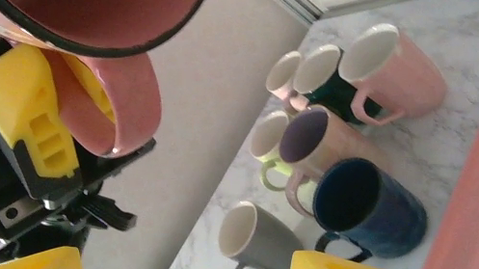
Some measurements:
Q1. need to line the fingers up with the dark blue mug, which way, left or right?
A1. Right

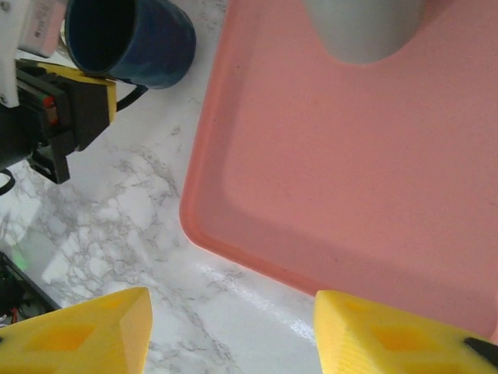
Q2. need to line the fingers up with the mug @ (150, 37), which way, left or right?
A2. Left

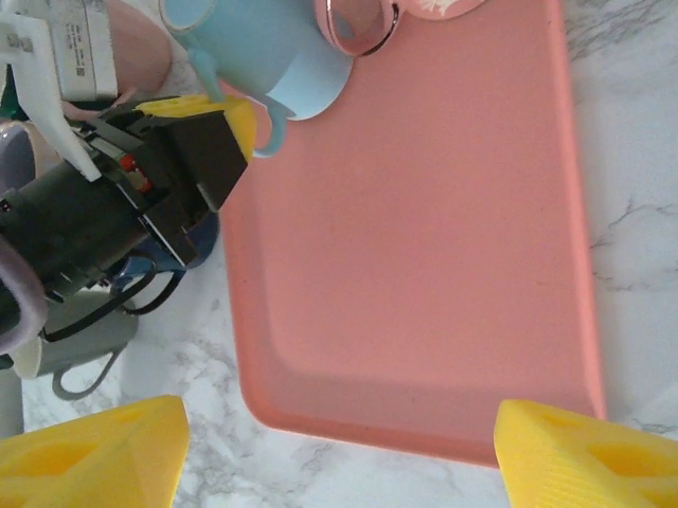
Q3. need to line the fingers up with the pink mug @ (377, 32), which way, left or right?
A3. Right

